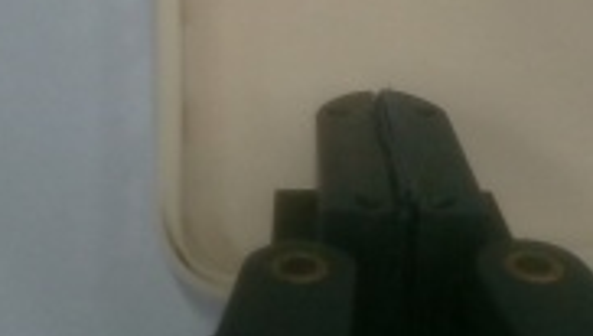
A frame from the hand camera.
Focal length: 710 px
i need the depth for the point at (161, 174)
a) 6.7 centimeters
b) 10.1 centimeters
b
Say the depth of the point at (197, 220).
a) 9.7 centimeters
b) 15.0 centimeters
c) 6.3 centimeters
a
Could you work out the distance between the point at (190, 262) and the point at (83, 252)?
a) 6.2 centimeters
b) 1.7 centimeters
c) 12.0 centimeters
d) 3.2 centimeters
d
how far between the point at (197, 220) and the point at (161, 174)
0.9 centimeters
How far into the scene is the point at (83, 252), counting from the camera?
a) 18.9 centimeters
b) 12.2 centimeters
b
